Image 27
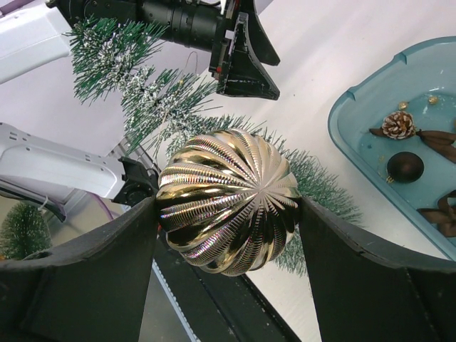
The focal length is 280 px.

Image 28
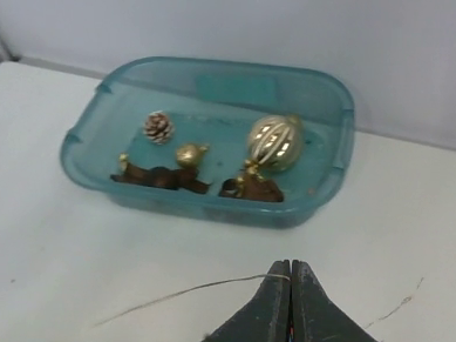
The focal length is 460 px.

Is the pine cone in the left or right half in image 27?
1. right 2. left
1
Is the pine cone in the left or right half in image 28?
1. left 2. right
1
